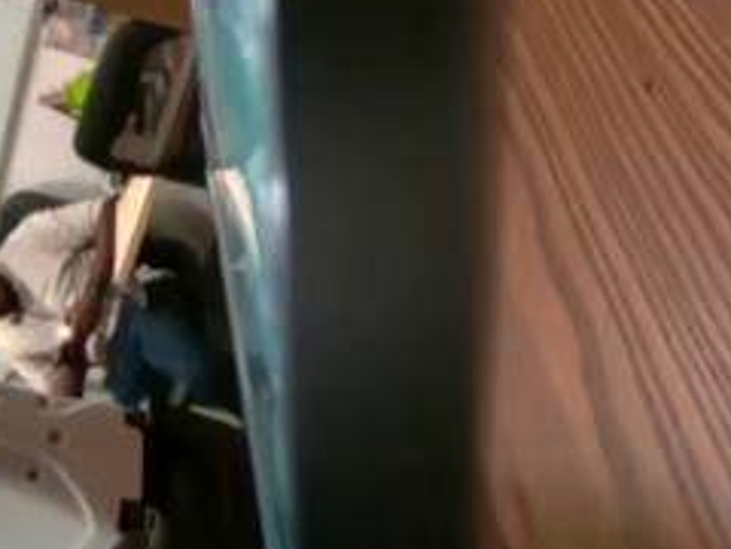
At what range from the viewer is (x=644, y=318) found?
1.222 ft

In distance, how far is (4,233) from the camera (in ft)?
8.292

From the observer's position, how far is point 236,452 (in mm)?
433

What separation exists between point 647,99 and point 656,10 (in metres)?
0.037

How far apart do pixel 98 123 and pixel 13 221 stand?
1.029 meters

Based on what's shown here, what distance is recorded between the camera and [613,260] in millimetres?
394

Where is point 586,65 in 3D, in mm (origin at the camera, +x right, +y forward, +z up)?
(96, 436, 92)

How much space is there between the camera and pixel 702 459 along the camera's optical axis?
13.11 inches

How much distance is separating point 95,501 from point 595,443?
0.189 m

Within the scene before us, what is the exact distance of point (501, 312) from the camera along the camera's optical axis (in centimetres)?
46.5

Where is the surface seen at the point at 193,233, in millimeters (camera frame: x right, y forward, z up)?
(-436, 2463, 105)

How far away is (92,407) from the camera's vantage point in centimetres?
39.8

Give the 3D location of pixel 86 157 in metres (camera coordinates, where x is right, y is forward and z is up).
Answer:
(-0.479, 1.656, 0.201)

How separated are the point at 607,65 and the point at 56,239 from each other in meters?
2.275

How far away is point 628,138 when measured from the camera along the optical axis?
15.71 inches

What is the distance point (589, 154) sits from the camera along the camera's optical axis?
1.382 feet
